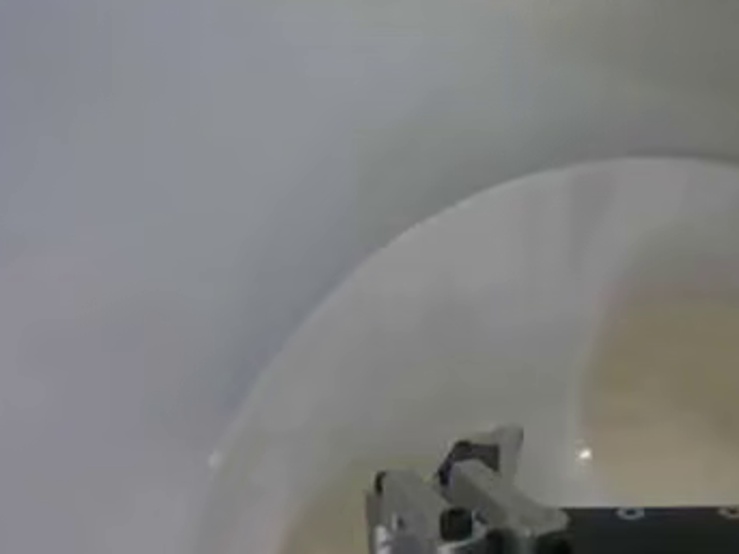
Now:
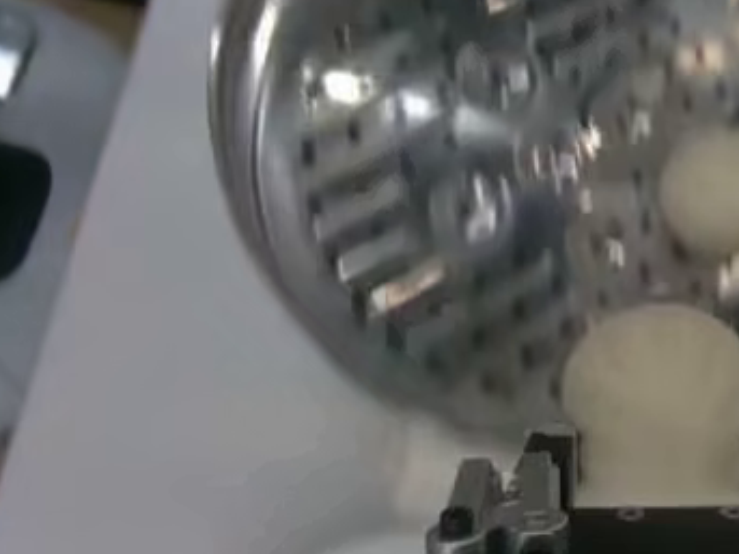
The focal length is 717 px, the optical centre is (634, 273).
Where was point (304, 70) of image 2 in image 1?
out of view
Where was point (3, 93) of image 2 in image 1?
out of view
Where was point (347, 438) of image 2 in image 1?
[539, 6]
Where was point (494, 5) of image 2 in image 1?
out of view
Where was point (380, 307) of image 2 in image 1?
out of view
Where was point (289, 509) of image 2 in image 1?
[445, 121]
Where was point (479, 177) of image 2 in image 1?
out of view
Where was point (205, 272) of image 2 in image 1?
out of view
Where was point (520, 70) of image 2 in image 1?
out of view
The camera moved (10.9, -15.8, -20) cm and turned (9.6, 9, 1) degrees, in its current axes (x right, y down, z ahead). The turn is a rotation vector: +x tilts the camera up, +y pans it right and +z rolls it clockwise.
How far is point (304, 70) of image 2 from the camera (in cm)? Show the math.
In image 1: out of view, so can't triangulate
Depth ≈ 33.9 cm
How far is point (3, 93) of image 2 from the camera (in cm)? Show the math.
In image 1: out of view, so can't triangulate
Depth ≈ 88.2 cm
